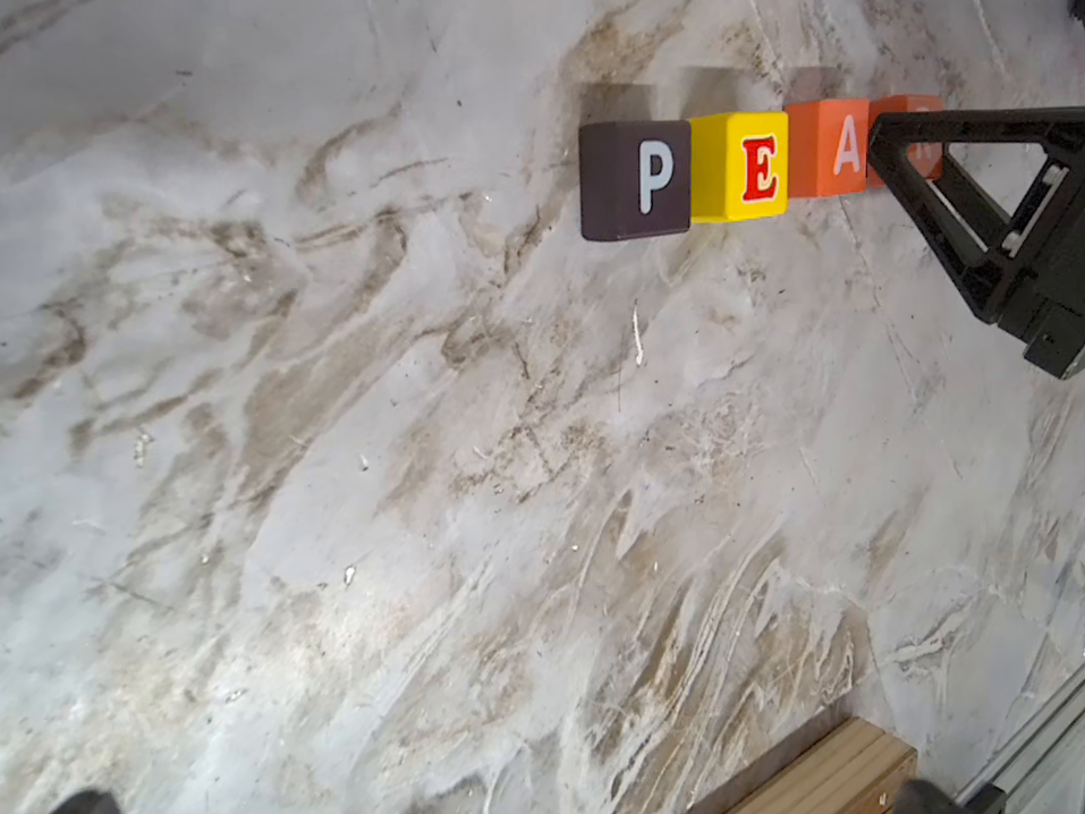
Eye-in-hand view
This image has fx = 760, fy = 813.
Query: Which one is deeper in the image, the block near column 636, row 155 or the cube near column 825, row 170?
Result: the cube
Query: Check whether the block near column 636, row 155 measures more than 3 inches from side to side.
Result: no
